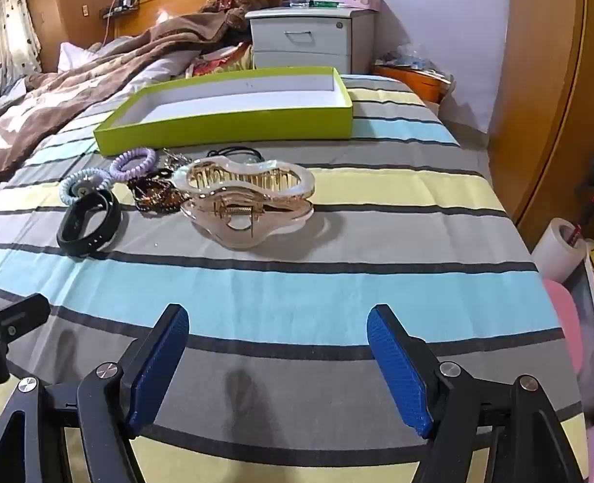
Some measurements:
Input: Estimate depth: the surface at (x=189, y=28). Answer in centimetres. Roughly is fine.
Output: 93 centimetres
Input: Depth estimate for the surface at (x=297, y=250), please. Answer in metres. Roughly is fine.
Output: 0.18 metres
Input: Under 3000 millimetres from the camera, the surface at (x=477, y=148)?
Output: yes
